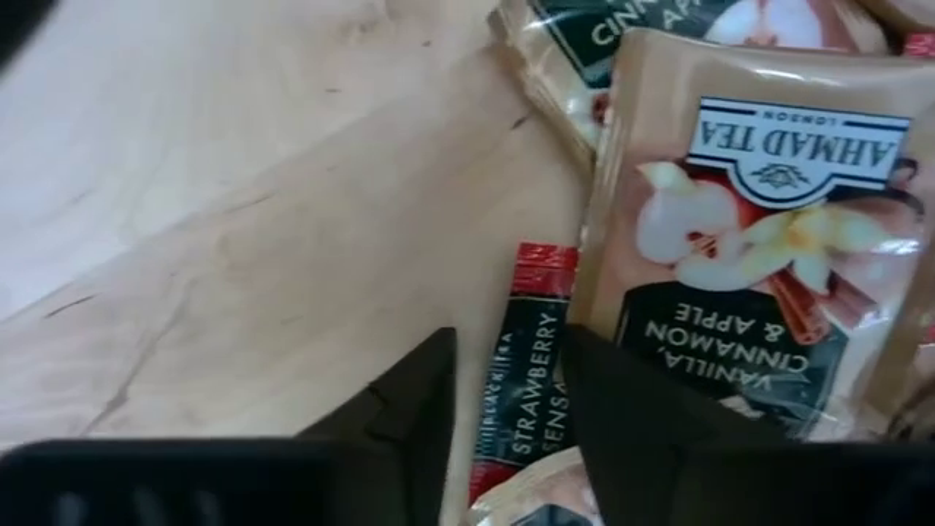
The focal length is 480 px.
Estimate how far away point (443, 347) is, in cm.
9.3
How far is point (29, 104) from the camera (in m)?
0.095
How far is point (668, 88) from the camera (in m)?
0.084
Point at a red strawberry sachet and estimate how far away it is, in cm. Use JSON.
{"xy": [539, 316], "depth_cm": 9.8}
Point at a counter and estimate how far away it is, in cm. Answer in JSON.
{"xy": [219, 219], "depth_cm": 10.1}
